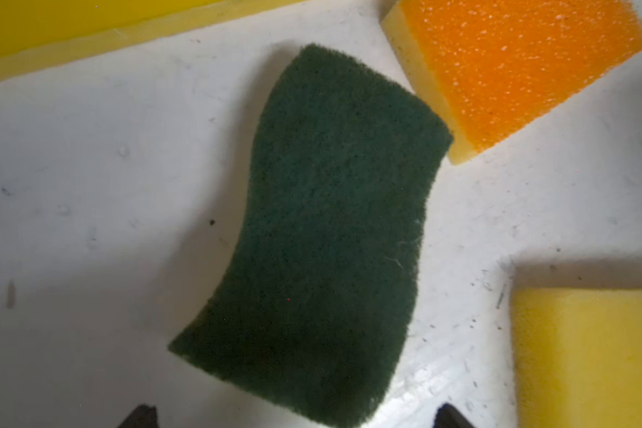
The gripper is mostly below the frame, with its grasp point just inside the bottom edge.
### depth from camera for the wavy dark-green-on-yellow sponge
(1) 3.4 centimeters
(2) 6.5 centimeters
(3) 23.1 centimeters
(4) 12.2 centimeters
4

### To center the wavy dark-green-on-yellow sponge on the gripper's axis, what sideways and vertical motion is required?
(1) right: 1.1 centimeters, up: 2.6 centimeters
(2) right: 1.1 centimeters, down: 2.6 centimeters
1

